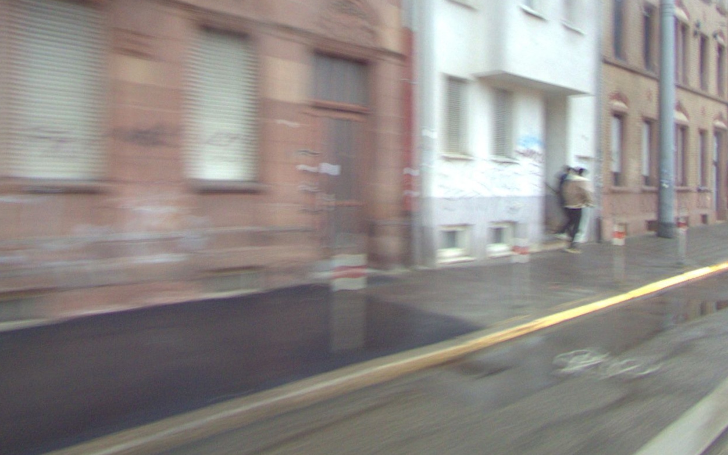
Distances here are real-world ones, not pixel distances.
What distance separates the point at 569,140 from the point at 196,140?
10.7 m

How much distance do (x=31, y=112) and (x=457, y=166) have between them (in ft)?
24.0

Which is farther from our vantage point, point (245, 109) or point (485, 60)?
point (485, 60)

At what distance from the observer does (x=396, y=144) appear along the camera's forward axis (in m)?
9.58

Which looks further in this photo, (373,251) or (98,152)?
(373,251)

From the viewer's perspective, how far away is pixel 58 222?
577 cm

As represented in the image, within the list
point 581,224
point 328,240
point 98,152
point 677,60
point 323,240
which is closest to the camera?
point 98,152

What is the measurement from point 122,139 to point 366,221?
444cm

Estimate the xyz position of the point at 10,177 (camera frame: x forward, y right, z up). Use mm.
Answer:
(5354, -3491, 462)

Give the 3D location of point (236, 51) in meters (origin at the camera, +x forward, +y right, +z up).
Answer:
(7.47, -1.71, 2.28)

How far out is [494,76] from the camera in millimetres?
11564

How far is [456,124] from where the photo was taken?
10988 mm

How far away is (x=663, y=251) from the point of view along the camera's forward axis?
13.2 meters

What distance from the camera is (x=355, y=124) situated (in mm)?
9758

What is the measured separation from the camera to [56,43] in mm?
5785

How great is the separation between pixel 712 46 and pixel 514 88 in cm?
1386

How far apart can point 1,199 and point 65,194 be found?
64cm

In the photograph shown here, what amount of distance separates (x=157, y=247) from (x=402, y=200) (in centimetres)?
450

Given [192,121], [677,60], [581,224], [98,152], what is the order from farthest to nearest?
[677,60]
[581,224]
[192,121]
[98,152]

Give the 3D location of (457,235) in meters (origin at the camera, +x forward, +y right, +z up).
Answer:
(11.52, 1.79, -0.13)

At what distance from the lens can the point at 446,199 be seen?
1063 centimetres

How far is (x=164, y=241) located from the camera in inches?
257
